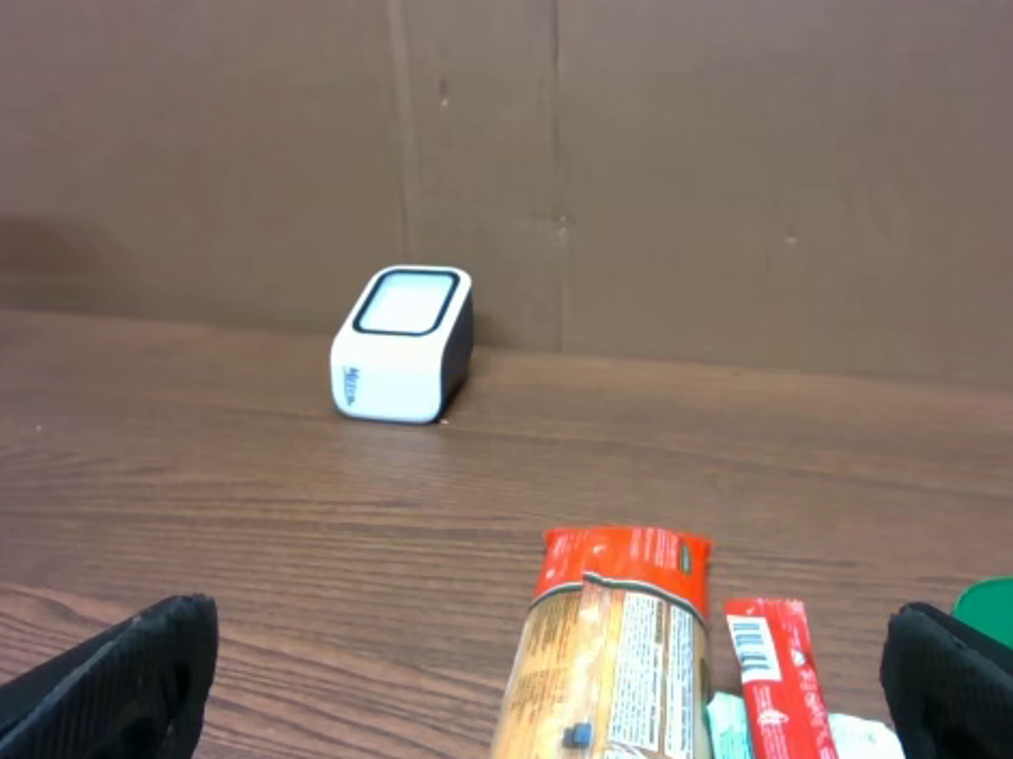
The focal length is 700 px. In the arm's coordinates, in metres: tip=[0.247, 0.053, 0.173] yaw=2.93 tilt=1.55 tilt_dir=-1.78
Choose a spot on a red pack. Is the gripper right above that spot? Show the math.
Red pack: pixel (786, 708)
Where the gripper would land: below the picture
Error right in the picture ~ 0.080 m
Error up in the picture ~ 0.103 m
Picture right, in the arm's axes = (cos(yaw), sin(yaw)) = (cos(2.93), sin(2.93)) = (-0.978, 0.210)
Picture up, in the arm's axes = (-sin(yaw), cos(yaw)) = (-0.210, -0.978)
Move = error right * picture right + error up * picture up = 0.080 * (-0.978, 0.210) + 0.103 * (-0.210, -0.978) = (-0.100, -0.084) m
Goal = tip + move = (0.247, 0.053) + (-0.100, -0.084) = (0.147, -0.031) m
Length of the move = sqrt((-0.100)**2 + (-0.084)**2) = 0.131 m
Lined up (within 0.02 m)? 0.131 >= 0.02, so no
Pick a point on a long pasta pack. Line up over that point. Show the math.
Long pasta pack: pixel (609, 684)
Where the gripper would land: below the picture
Error right in the picture ~ 0.018 m
Error up in the picture ~ 0.118 m
Picture right, in the arm's axes = (cos(yaw), sin(yaw)) = (cos(2.93), sin(2.93)) = (-0.978, 0.210)
Picture up, in the arm's axes = (-sin(yaw), cos(yaw)) = (-0.210, -0.978)
Move = error right * picture right + error up * picture up = 0.018 * (-0.978, 0.210) + 0.118 * (-0.210, -0.978) = (-0.042, -0.112) m
Goal = tip + move = (0.247, 0.053) + (-0.042, -0.112) = (0.205, -0.059) m
Length of the move = sqrt((-0.042)**2 + (-0.112)**2) = 0.120 m
Already lined up (within 0.02 m)? 0.120 >= 0.02, so no
